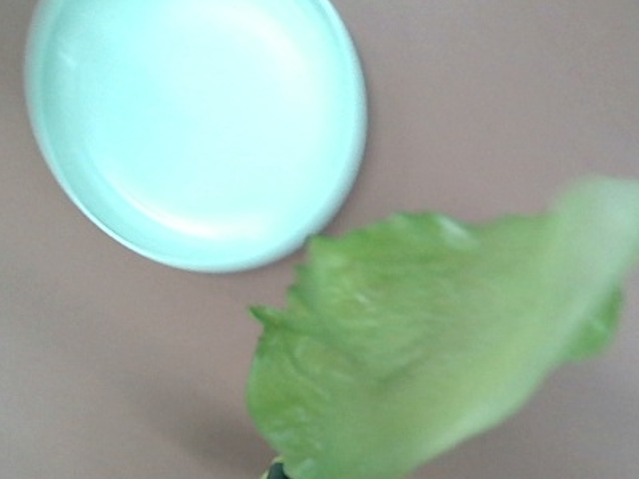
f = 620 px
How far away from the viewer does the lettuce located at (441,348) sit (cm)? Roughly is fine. Estimated at 14 centimeters.
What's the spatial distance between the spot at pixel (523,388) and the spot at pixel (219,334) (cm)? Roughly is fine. Best guess: 32 centimeters.
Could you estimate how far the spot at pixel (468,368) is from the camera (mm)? 146 millimeters, roughly.
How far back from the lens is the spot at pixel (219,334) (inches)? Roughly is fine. Around 17 inches.
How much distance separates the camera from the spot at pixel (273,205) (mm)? Maybe 400 millimeters.
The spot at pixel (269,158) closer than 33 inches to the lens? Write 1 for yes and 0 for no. 1
